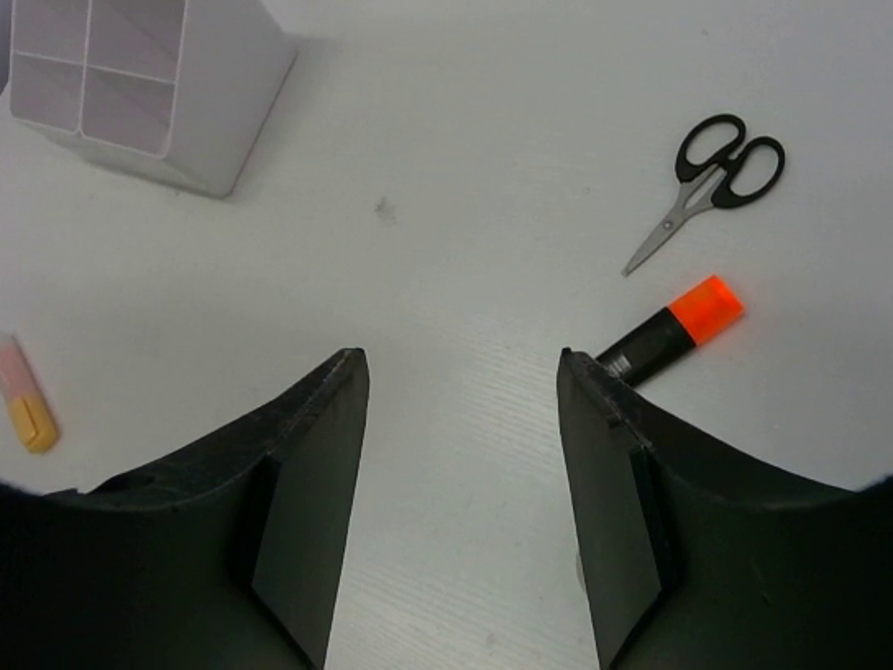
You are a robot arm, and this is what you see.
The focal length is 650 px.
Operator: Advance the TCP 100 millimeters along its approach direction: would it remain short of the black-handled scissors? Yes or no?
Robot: Yes
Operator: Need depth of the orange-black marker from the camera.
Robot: 348 millimeters
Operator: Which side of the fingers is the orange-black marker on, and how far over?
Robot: 135 millimeters right
